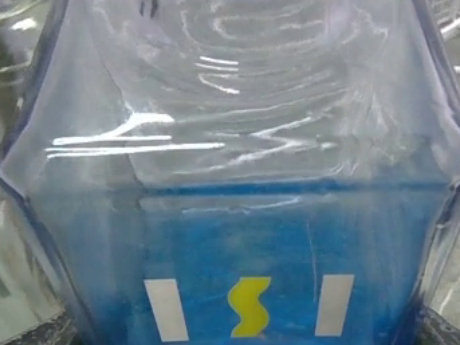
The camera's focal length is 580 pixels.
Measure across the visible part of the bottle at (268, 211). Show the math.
Real size ≈ 6.1 cm
Edge pixels: (21, 119), (439, 276)
Size in pixels = √((439 - 21)² + (276 - 119)²) = 447 px
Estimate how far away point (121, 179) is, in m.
0.069
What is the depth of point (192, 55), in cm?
7.6
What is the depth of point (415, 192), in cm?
7.2
